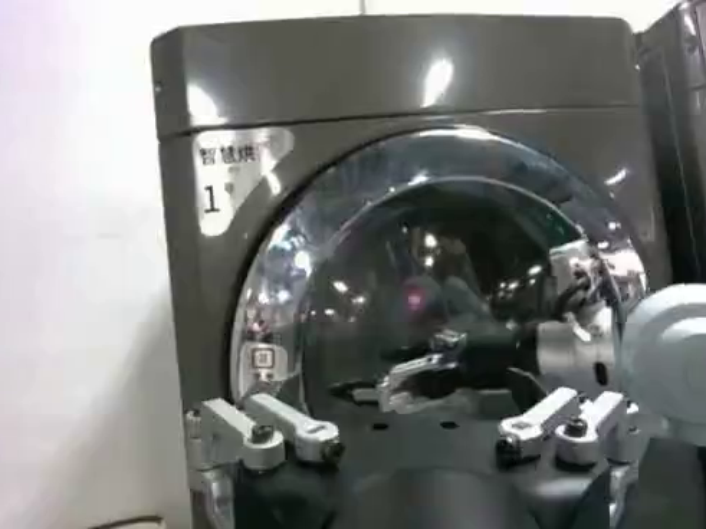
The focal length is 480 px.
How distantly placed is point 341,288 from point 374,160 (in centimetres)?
16.5

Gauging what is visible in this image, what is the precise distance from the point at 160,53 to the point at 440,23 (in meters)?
0.355

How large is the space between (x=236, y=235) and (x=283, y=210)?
0.062 m

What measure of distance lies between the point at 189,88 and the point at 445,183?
33.0 centimetres

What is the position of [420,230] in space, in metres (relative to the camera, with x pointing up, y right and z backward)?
(0.044, 0.090, -0.622)

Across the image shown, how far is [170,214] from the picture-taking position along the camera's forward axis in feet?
1.933

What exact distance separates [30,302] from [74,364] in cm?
19.2

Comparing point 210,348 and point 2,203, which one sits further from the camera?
point 2,203

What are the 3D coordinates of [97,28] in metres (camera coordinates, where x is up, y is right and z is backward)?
(0.634, -0.684, -1.309)

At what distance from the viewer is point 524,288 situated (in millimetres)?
606

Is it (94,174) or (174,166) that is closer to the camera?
(174,166)

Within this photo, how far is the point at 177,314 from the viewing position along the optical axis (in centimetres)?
58.4

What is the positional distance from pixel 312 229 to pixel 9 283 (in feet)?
3.553

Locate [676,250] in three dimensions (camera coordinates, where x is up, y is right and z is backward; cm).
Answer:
(2.0, 48.7, -68.0)

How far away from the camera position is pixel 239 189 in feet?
1.846

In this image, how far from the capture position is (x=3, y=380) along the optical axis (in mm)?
1249

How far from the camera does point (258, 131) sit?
1.852 feet

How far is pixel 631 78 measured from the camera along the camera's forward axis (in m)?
0.656

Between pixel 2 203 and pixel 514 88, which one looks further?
pixel 2 203

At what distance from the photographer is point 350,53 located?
58.7 centimetres

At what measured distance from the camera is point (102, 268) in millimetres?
1287
